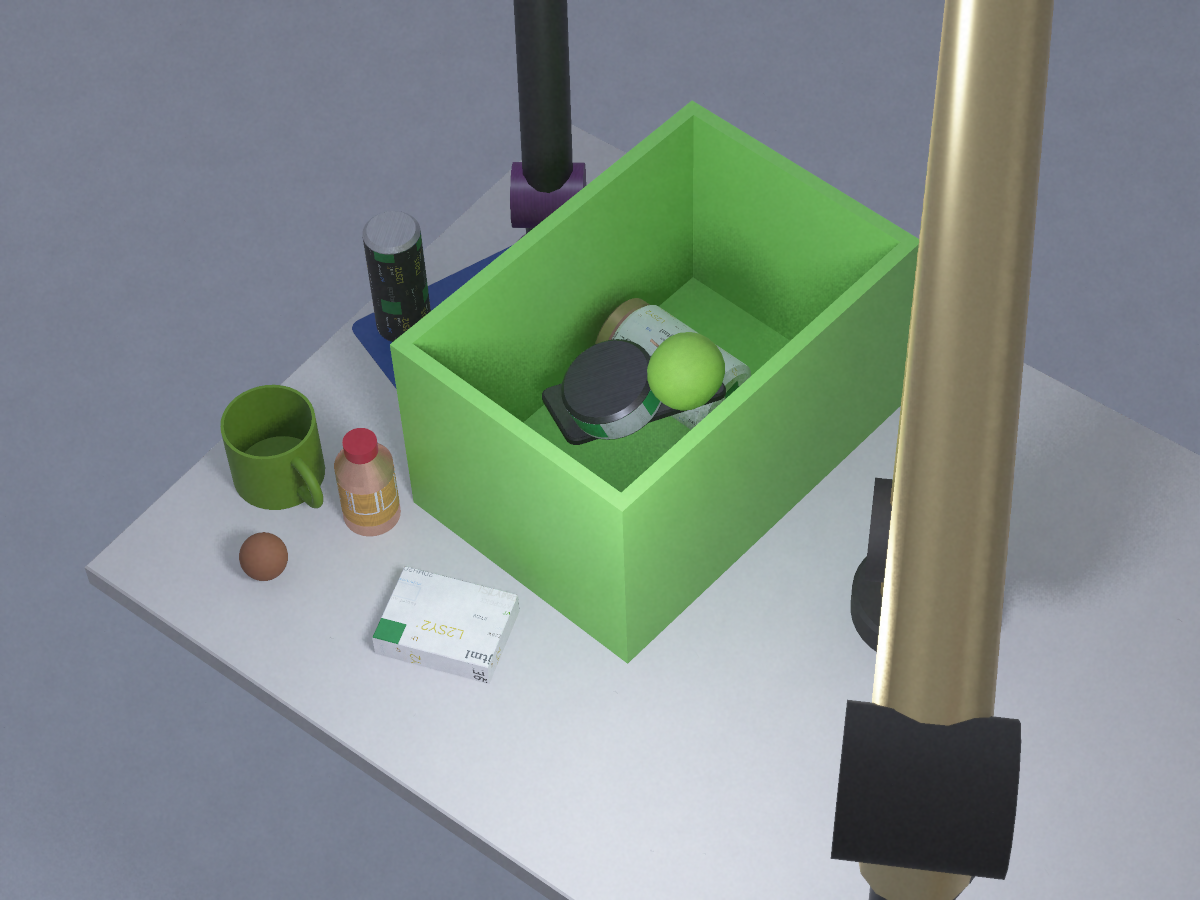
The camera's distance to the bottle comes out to 2.1 meters.
